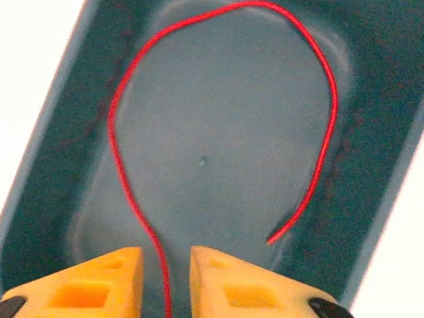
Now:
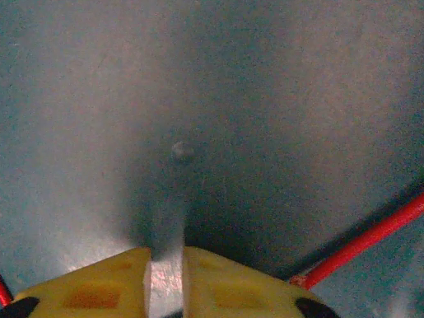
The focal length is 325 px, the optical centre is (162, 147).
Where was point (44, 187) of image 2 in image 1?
[138, 162]
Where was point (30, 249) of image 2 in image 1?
[119, 191]
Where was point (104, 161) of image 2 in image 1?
[169, 155]
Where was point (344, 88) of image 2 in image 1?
[264, 145]
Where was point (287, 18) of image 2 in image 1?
[248, 118]
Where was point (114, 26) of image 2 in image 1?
[188, 106]
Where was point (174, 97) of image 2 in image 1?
[204, 136]
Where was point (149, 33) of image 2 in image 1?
[200, 111]
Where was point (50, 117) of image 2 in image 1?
[152, 133]
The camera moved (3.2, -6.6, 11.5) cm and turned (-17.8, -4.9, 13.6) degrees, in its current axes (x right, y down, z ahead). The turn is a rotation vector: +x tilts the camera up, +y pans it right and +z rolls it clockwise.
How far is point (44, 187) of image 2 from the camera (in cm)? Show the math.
Same point in image 1: (138, 162)
Lens distortion: small
Corrected for the turn = (138, 162) rotated by (17.8, 4.9, -13.6) degrees = (158, 62)
Disparity in y = 62 - 187 = -125 px
Pixels from centre = 62 - 147 = -85 px
Depth = (focal length * move down - pixels from centre * move ahead) / disparity = (325 * (-6.6) - (-85) * 11.5) / (-125) = (-2145 - (-977.5)) / (-125) = -1167.5 / (-125) = 9.3 cm
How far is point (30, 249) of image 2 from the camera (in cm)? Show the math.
Same point in image 1: (119, 191)
Lens distortion: small
Corrected for the turn = (119, 191) rotated by (17.8, 4.9, -13.6) degrees = (146, 96)
Disparity in y = 96 - 249 = -153 px
Pixels from centre = 96 - 147 = -51 px
Depth = (focal length * move down - pixels from centre * move ahead) / disparity = (325 * (-6.6) - (-51) * 11.5) / (-153) = (-2145 - (-586.5)) / (-153) = -1558.5 / (-153) = 10.2 cm
